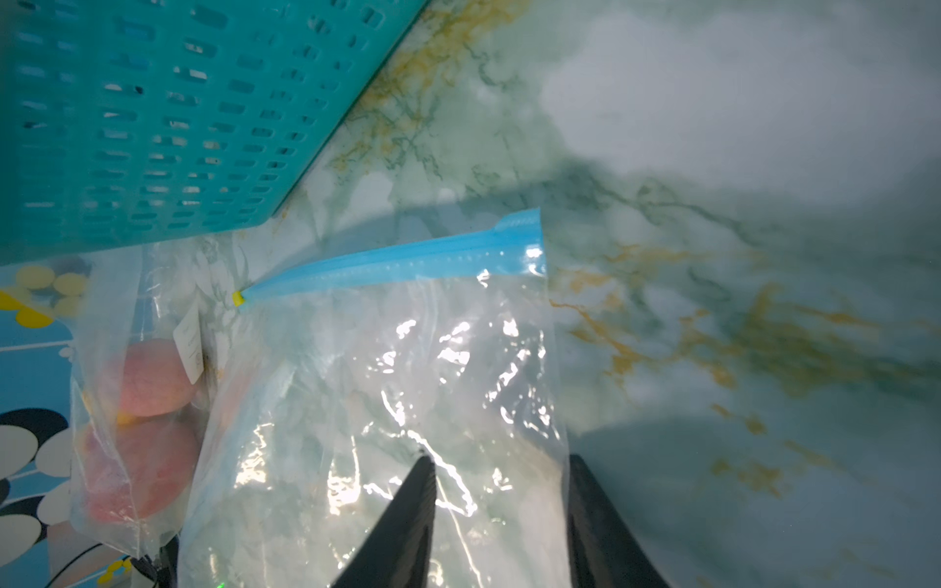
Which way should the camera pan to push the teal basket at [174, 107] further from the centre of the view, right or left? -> right
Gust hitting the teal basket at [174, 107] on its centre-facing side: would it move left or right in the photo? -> left
